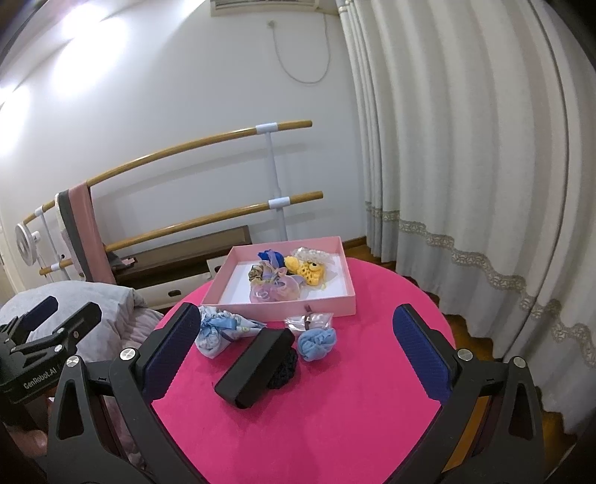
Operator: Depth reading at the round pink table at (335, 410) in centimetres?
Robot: 23.6
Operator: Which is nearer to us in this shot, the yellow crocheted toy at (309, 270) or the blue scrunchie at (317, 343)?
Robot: blue scrunchie
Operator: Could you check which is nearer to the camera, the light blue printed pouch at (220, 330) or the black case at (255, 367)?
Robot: black case
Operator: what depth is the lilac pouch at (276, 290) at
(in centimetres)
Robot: 42.0
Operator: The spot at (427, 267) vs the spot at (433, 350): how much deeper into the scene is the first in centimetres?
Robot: 118.0
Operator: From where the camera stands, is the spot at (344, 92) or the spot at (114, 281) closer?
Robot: spot at (114, 281)
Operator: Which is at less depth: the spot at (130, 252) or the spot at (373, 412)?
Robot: spot at (373, 412)
